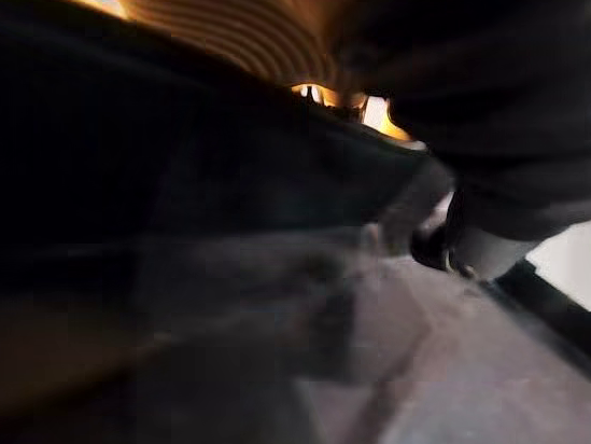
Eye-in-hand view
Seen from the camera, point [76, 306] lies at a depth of 6.7 cm.
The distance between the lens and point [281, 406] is 6.7 cm.
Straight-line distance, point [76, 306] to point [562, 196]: 9.8 cm.
